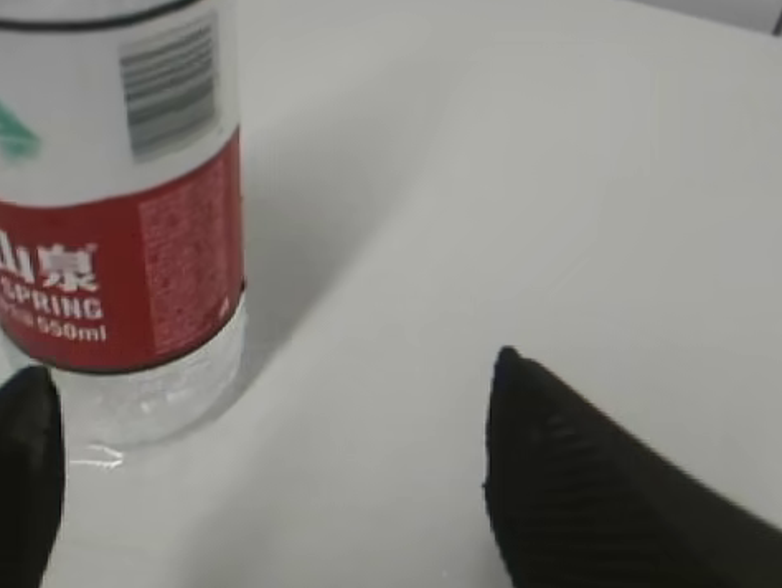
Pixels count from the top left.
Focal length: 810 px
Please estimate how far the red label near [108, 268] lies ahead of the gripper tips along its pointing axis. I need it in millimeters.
50
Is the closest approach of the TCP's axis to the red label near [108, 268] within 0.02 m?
No
